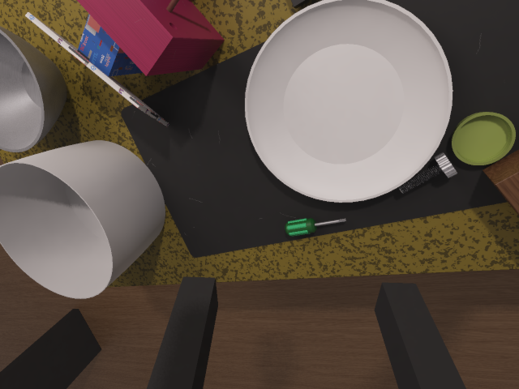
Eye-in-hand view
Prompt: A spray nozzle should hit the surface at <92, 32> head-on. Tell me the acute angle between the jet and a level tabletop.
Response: 90°

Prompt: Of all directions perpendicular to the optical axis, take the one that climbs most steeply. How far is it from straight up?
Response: 60°

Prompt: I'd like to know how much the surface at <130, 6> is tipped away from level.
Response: 0°

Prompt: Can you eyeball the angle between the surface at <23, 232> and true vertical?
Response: 1°

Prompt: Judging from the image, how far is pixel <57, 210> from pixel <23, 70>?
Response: 23 cm

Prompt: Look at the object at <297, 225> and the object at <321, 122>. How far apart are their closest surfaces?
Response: 4 cm

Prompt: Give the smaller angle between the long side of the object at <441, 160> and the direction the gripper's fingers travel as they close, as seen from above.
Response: 41°

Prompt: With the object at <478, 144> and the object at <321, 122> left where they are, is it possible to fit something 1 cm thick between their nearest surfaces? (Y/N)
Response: Y

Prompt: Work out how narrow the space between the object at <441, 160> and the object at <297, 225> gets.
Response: 8 cm

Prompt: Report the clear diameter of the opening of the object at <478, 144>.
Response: 5 cm

